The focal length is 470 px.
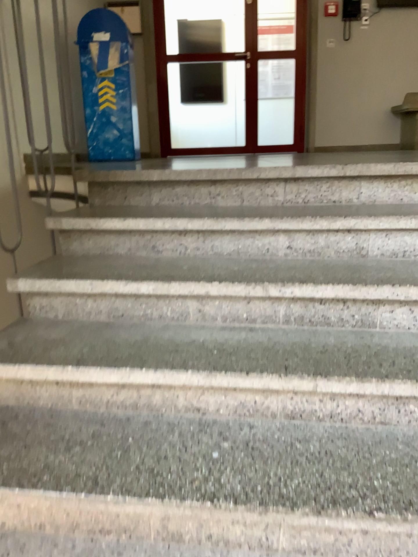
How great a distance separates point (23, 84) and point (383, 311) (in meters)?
2.62

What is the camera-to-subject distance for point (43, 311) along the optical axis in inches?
67.5

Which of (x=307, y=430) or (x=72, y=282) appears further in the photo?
(x=72, y=282)

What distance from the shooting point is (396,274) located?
1585mm

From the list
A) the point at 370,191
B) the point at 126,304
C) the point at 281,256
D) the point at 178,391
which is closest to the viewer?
the point at 178,391

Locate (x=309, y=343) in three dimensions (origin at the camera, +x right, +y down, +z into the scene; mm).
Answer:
(310, 219, 1429)

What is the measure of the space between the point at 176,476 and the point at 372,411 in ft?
1.83

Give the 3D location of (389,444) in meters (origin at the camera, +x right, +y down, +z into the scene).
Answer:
(0.47, 0.44, 1.20)

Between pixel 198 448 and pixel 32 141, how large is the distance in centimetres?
247

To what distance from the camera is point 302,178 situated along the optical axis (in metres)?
1.98

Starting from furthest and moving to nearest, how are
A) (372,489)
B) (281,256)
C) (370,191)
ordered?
(370,191), (281,256), (372,489)

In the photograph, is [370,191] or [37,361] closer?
[37,361]

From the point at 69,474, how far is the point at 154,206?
1122mm

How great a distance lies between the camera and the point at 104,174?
7.22 ft

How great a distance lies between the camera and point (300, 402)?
130 centimetres

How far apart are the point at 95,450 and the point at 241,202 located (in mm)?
1086

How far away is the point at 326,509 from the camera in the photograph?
1.02m

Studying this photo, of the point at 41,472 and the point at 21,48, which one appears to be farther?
the point at 21,48

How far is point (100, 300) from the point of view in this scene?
1.64 metres

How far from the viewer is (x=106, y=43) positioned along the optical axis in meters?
3.44

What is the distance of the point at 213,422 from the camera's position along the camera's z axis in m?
1.32

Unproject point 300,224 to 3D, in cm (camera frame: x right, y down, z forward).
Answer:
(34, -18, 174)

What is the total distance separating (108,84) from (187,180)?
188cm
